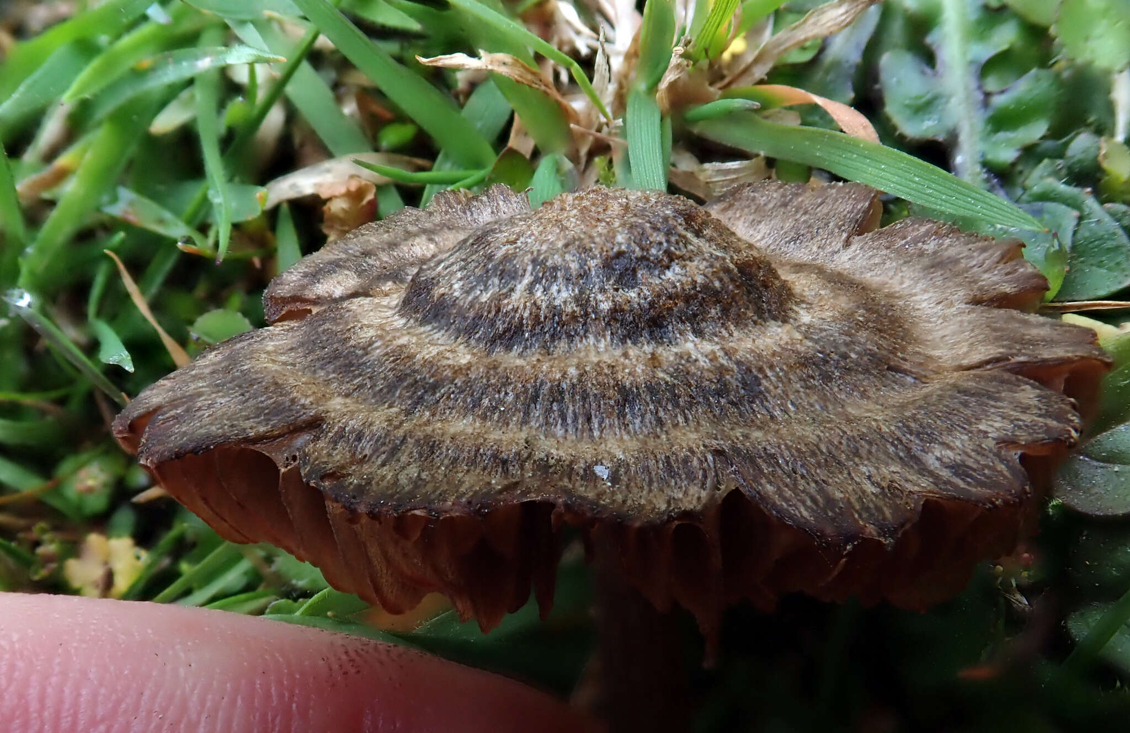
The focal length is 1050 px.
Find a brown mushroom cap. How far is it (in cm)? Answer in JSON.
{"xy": [629, 400], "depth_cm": 3.8}
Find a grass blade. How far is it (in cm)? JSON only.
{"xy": [864, 166], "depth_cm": 5.4}
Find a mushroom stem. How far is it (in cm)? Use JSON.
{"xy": [638, 655], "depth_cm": 4.5}
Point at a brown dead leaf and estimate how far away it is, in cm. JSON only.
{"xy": [504, 70], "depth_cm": 5.9}
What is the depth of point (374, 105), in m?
0.07
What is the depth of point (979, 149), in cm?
5.6
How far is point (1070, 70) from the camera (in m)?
0.06
